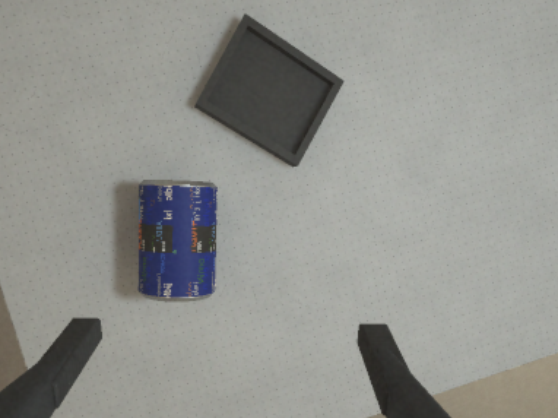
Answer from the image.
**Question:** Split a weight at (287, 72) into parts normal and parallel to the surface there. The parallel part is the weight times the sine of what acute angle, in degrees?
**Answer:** 0

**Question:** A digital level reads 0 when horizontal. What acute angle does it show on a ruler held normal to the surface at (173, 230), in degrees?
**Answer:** 80

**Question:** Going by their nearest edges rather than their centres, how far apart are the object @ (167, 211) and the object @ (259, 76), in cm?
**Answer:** 6.2

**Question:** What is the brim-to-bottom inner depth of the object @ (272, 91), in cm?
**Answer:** 1.1

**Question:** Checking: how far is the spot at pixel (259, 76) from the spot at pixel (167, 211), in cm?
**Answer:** 17.8

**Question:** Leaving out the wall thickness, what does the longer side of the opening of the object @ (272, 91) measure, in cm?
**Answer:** 10.4

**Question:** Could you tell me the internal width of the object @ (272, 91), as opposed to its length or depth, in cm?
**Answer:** 8.4

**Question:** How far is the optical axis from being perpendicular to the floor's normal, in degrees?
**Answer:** 75

